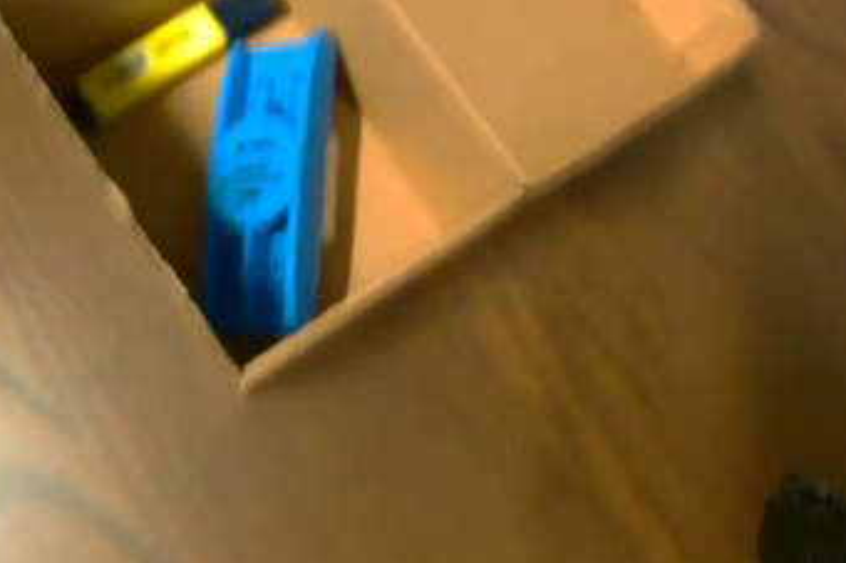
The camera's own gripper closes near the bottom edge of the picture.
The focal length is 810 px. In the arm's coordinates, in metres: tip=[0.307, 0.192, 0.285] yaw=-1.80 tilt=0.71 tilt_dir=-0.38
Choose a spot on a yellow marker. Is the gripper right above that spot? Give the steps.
Yellow marker: at (132, 75)
Spot straight below the gripper: (280, 483)
Gap right in the picture: about -0.083 m
Gap up in the picture: about 0.196 m
Picture right, in the arm's axes = (cos(yaw), sin(yaw)) = (cos(-1.80), sin(-1.80)) = (-0.227, -0.974)
Picture up, in the arm's axes = (-sin(yaw), cos(yaw)) = (0.974, -0.227)
Move = gap right * picture right + gap up * picture up = -0.083 * (-0.227, -0.974) + 0.196 * (0.974, -0.227) = (0.210, 0.036) m
New position = tip + move = (0.307, 0.192) + (0.210, 0.036) = (0.517, 0.228) m
Distance to move = sqrt(0.210^2 + 0.036^2) = 0.213 m
Lined up (within 0.02 m)? 0.213 >= 0.02, so no
